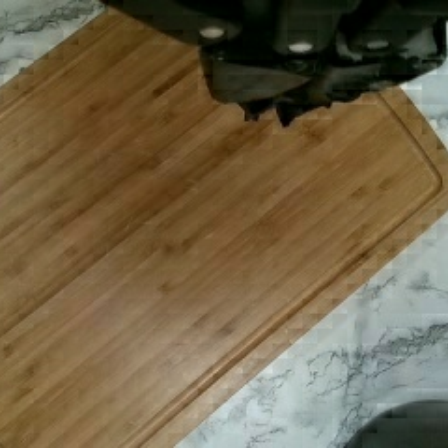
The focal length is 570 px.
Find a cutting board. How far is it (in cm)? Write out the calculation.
Position in the image: (139, 252)
Edges: (28, 68), (256, 372)
Size in the image = sqrt((256 - 28)^2 + (372 - 68)^2) = 380 px
True size: about 29.7 cm
Depth = focal length * true size / size in the image = 570 * 29.7 / 380 = 44.5 cm
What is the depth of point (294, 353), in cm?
42.9
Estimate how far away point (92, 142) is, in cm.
44.7
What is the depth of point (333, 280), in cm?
42.6
